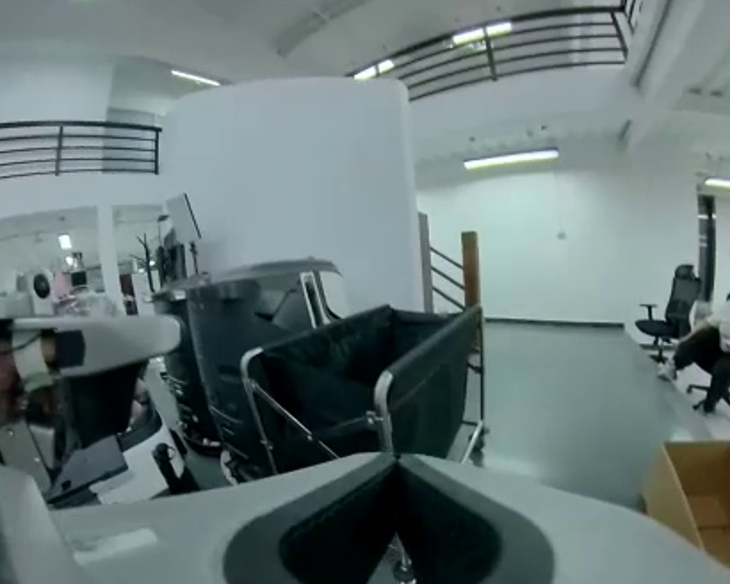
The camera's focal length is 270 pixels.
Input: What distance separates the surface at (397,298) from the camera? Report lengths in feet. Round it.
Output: about 5 feet
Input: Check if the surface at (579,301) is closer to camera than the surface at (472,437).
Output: no
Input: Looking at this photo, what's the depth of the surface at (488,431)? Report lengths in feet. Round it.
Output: about 4 feet
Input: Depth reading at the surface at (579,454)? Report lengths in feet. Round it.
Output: about 3 feet
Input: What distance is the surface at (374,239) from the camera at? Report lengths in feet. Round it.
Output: about 5 feet
